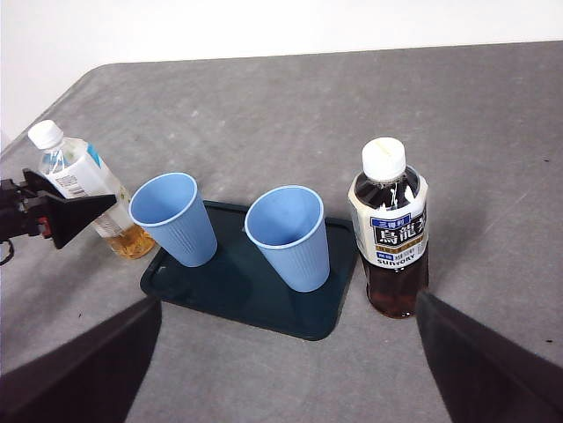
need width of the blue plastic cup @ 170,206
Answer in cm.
about 7.4 cm
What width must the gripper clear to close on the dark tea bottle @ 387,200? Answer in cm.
about 5.7 cm
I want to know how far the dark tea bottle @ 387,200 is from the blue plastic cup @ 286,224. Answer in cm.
about 17.8 cm
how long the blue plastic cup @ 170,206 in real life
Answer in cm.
about 12.2 cm
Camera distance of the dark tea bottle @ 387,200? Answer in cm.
about 29.7 cm
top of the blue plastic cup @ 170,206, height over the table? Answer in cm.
about 10.5 cm
